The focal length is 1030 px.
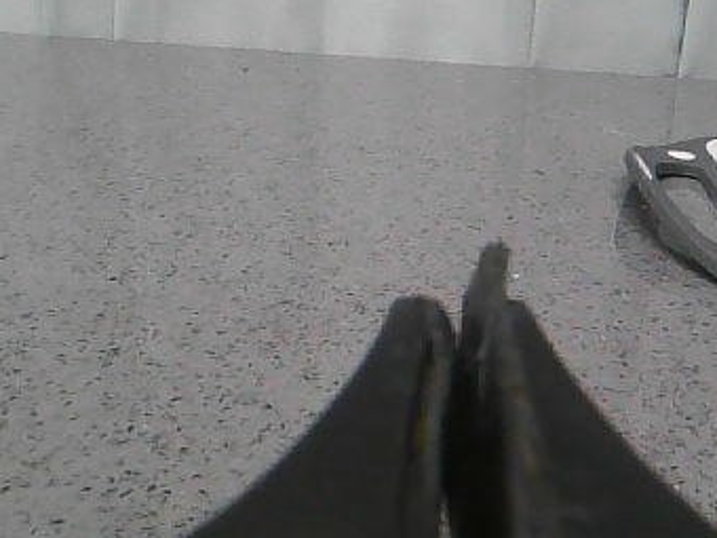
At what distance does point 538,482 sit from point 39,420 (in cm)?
26.6

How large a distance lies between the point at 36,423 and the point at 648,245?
0.865ft

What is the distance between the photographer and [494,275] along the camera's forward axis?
13.0 centimetres

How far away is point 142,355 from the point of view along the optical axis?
359mm

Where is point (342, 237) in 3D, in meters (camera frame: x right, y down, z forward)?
(-0.007, -0.014, 0.455)

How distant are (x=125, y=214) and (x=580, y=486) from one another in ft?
1.356

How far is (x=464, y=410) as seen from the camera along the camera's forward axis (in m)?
0.116

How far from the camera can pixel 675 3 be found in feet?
2.426

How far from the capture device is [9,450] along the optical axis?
0.310 m

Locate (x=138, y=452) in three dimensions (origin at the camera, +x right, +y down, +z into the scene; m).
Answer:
(-0.061, 0.050, 0.310)

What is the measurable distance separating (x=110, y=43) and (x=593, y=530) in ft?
2.508

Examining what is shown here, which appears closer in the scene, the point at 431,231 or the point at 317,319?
the point at 317,319

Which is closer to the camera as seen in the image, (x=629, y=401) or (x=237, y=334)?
(x=629, y=401)

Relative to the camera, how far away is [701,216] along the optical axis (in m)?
0.487

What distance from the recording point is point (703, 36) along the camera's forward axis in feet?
2.452

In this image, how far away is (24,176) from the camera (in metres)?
0.517

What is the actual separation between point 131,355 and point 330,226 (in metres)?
0.133

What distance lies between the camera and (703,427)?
32.4 centimetres

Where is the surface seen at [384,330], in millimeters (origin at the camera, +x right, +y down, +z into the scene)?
(3, 7, 116)

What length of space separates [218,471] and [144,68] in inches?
18.78

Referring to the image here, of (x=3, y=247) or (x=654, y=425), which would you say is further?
(x=3, y=247)

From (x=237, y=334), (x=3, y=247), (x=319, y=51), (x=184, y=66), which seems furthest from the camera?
(x=319, y=51)

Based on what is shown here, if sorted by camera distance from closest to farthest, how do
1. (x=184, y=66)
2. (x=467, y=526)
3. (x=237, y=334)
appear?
(x=467, y=526) → (x=237, y=334) → (x=184, y=66)
